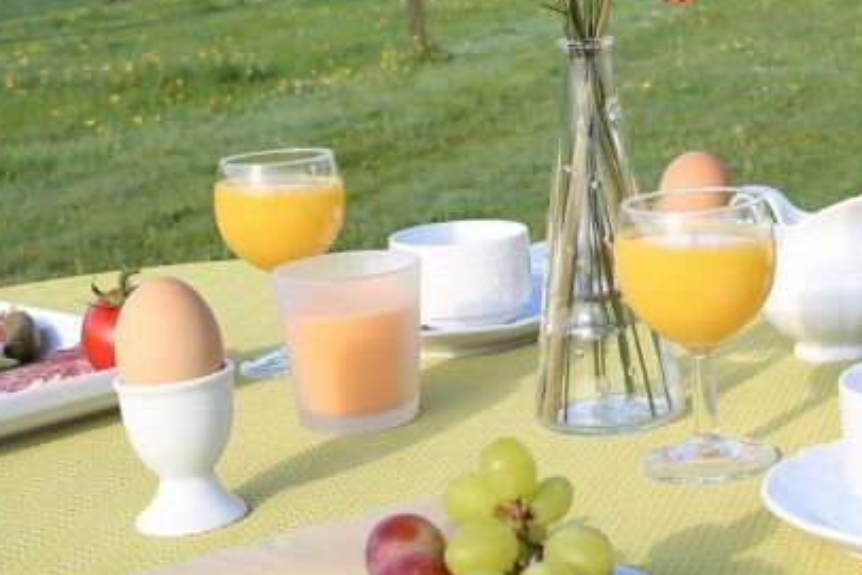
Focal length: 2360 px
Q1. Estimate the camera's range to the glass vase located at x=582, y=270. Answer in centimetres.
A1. 116.8 centimetres

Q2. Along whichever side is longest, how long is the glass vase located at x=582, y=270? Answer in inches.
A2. 7.7 inches

